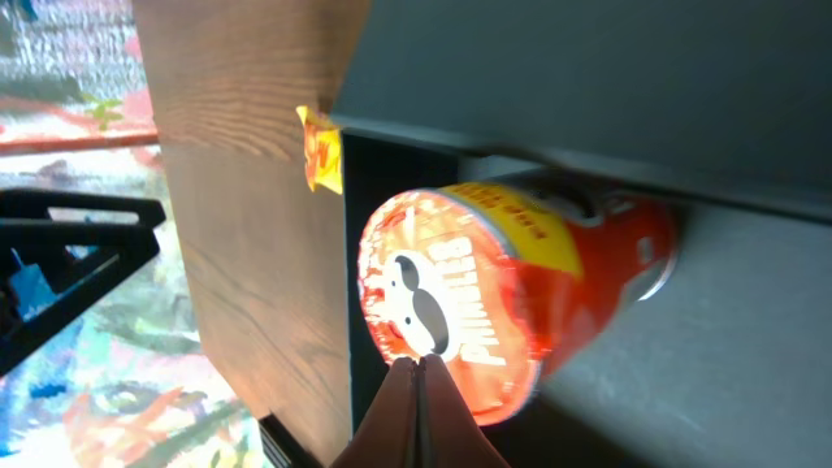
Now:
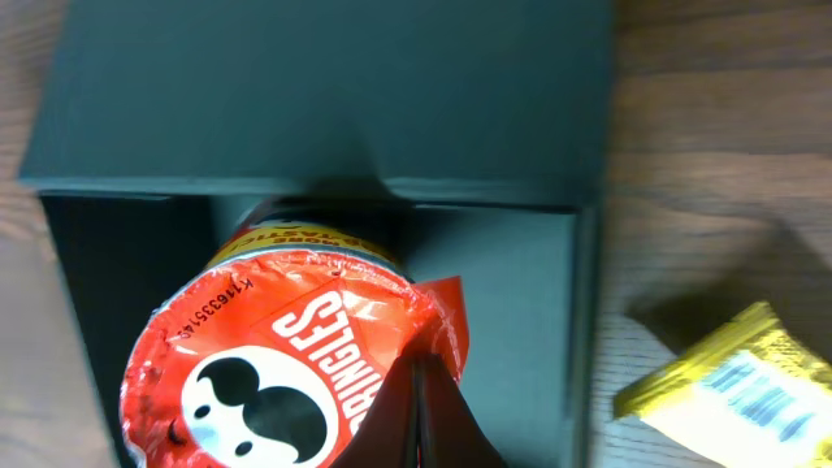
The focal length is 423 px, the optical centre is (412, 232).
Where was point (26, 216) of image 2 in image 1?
[287, 140]
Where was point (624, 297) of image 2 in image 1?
out of view
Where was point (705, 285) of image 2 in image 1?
out of view
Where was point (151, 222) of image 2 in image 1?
[419, 169]
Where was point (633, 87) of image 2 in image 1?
out of view
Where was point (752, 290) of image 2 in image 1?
out of view
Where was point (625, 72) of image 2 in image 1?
out of view
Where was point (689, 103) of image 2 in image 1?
out of view
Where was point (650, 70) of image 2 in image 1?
out of view
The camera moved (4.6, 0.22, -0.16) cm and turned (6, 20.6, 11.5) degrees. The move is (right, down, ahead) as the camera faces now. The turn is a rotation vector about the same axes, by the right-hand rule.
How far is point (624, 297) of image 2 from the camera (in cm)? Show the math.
In image 1: out of view, so can't triangulate
Estimated depth: about 15.5 cm
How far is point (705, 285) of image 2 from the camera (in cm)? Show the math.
In image 1: out of view, so can't triangulate
Estimated depth: about 14.3 cm
